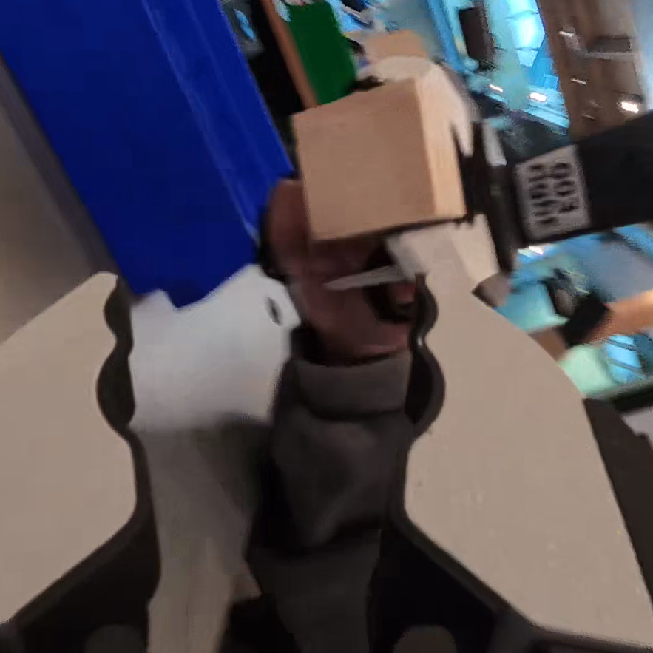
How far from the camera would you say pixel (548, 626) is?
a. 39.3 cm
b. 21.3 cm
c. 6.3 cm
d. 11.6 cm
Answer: c. 6.3 cm
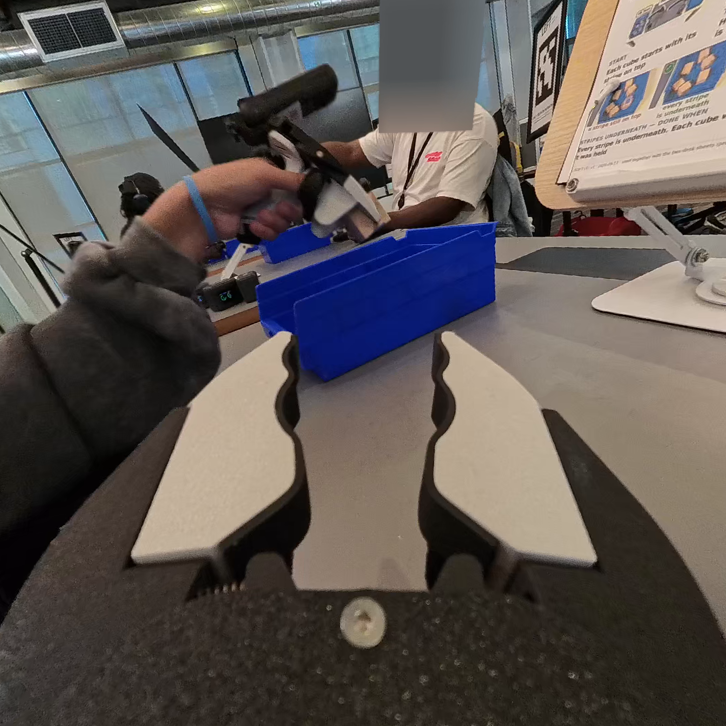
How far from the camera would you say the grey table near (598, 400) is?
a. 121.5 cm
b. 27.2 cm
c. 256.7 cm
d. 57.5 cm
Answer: b. 27.2 cm
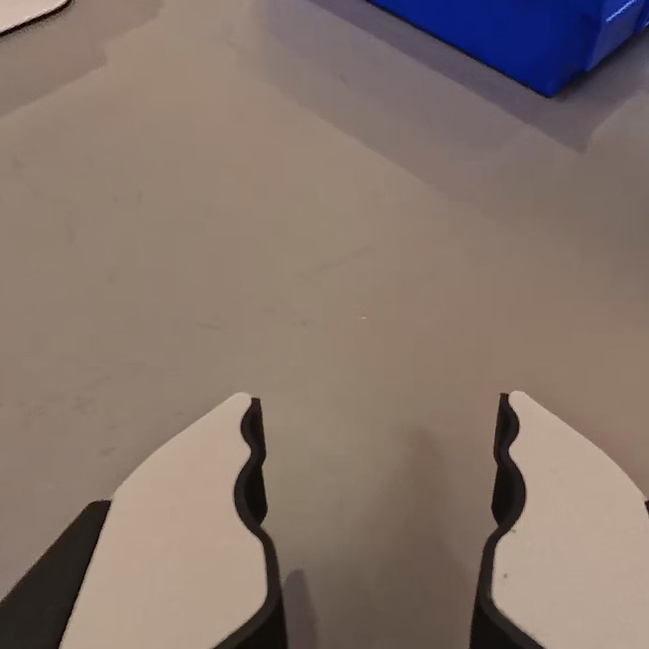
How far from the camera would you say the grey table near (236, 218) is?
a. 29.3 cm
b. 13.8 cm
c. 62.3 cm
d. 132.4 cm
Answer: a. 29.3 cm
